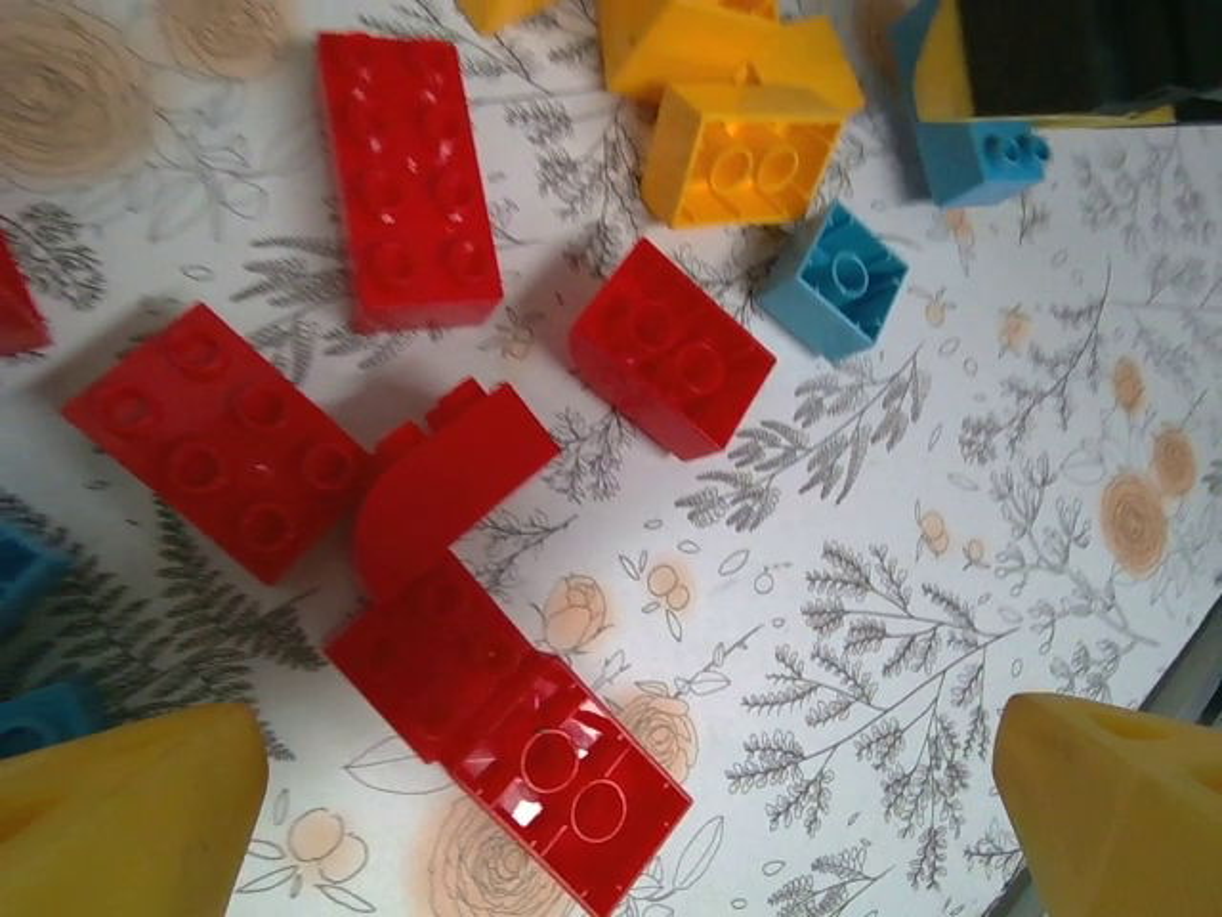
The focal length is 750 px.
Question: Depth check: is the yellow brick at (739,153) closer to or farther from the camera than the small blue brick at (52,715) is? Answer closer or farther.
Answer: farther

Question: The yellow brick at (739,153) is where the small blue brick at (52,715) has to end up. Which way does it move, left or right?
Answer: right

Question: vertically in the picture, does the small blue brick at (52,715) go down or up to reach the yellow brick at (739,153)?
Answer: up

Question: Is the width of the yellow brick at (739,153) smaller than 3 in? (Y/N)
Answer: Y

